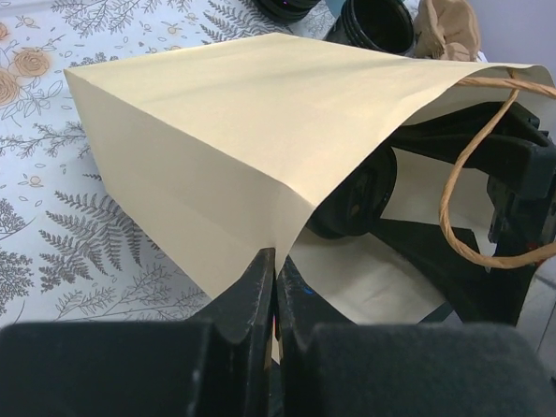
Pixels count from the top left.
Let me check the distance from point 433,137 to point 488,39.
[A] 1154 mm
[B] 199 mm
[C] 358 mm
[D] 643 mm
[D] 643 mm
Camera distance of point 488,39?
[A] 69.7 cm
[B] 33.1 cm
[A] 69.7 cm
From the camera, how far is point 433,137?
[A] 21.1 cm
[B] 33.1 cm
[A] 21.1 cm
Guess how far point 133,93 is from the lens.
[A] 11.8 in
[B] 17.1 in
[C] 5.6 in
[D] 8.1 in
[D] 8.1 in
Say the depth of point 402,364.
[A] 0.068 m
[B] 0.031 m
[B] 0.031 m
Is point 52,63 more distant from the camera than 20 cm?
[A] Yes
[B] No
[A] Yes
